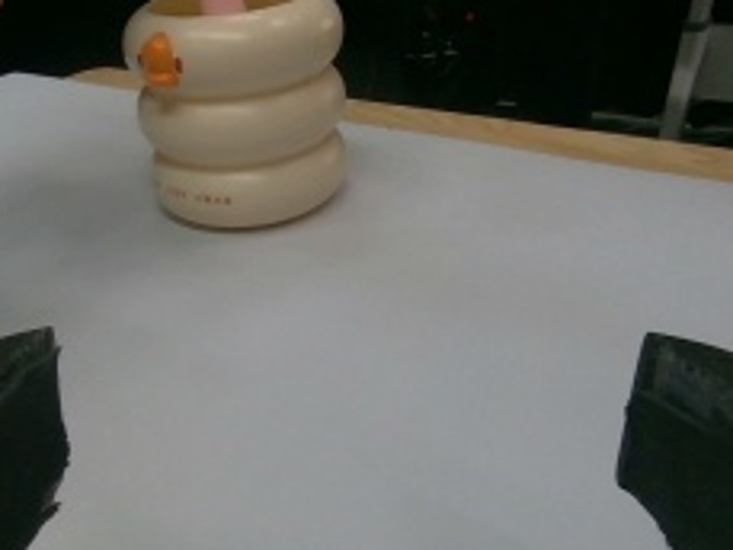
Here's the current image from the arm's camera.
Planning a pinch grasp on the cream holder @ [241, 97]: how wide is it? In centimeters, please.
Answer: About 9.6 cm
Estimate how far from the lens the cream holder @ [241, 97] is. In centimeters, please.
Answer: About 30.4 cm
